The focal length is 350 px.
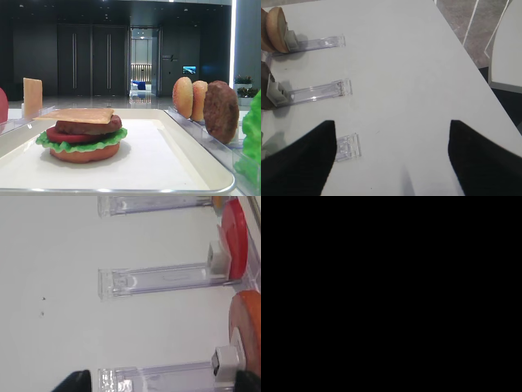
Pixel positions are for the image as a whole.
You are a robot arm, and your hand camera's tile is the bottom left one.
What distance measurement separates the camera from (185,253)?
1.385ft

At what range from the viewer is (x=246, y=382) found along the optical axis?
4.01 inches

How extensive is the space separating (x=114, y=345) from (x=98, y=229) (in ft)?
0.566

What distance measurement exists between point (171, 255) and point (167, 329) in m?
0.103

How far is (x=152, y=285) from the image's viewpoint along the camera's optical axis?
39.8cm

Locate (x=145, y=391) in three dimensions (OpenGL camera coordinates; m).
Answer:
(0.014, -0.091, -0.325)

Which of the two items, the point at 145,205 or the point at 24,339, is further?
the point at 145,205

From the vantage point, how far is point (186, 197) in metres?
0.481

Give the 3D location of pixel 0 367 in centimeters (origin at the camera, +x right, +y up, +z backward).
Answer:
(-12.6, -7.2, -35.8)

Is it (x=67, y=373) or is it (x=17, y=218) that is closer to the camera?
(x=67, y=373)

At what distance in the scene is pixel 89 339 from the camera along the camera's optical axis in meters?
0.366

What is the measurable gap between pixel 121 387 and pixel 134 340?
0.168ft

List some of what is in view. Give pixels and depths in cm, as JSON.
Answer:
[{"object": "tomato slice", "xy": [234, 240], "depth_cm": 34.6}]

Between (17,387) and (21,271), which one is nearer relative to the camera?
(17,387)

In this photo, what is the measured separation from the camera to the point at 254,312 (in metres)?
0.253

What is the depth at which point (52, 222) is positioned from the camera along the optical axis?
0.478 meters

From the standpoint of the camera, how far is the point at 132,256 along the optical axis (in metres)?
0.428

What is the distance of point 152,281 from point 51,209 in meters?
0.191
